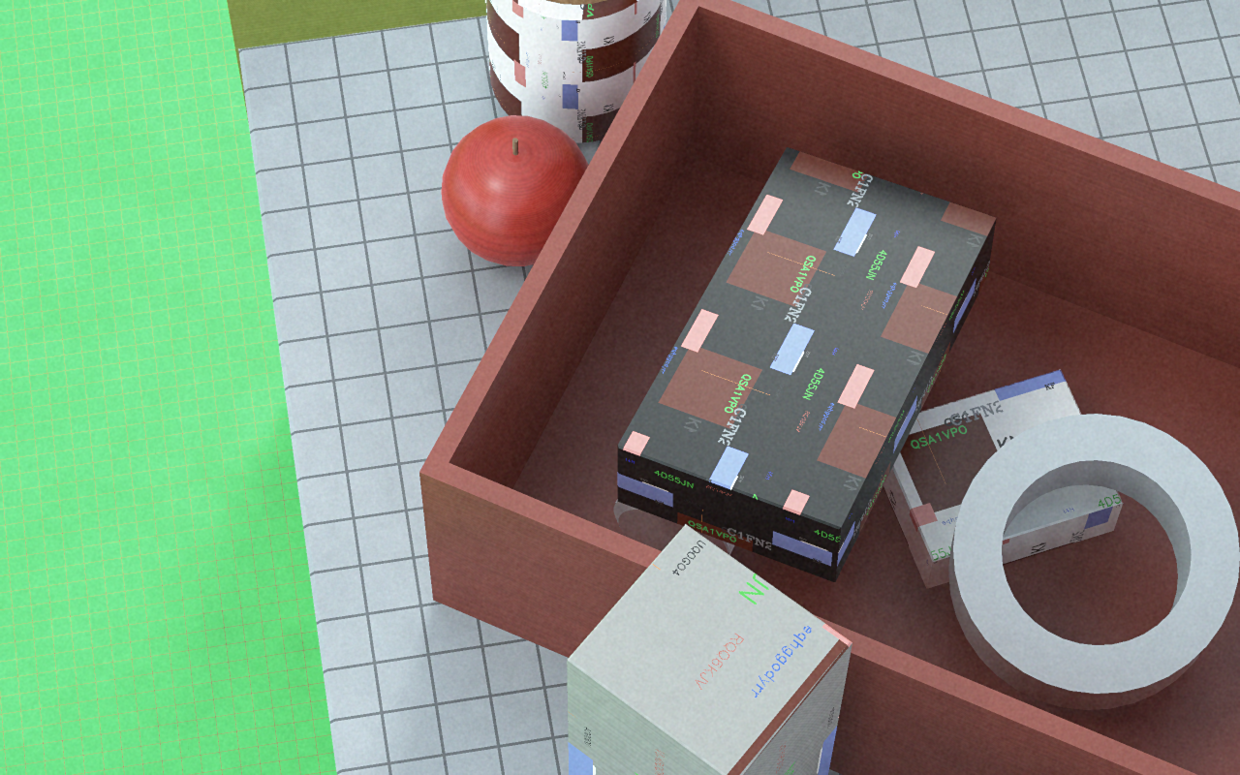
Range to the box at (x=806, y=363)? In feet, please. -> 4.1 feet
Range to the spot at pixel (x=289, y=273)? In feet, please. -> 4.5 feet
Range to the spot at pixel (x=1083, y=138)? In feet, please. -> 4.2 feet
Range to the spot at pixel (x=9, y=589)? In feet, please. -> 7.3 feet
